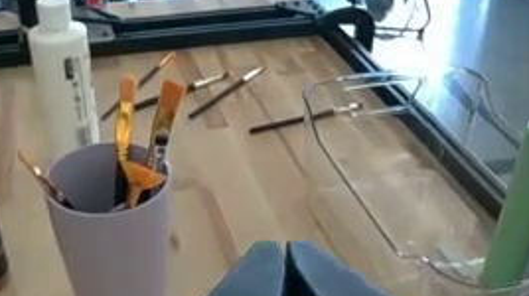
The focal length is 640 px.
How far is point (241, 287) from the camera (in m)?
0.09
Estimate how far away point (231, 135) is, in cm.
66.7
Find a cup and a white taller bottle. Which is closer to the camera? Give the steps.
Cup: pixel (113, 241), depth: about 37.8 cm
White taller bottle: pixel (56, 38), depth: about 52.7 cm
Depths: 37.8 < 52.7
Closer: cup
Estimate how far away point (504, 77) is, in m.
2.54
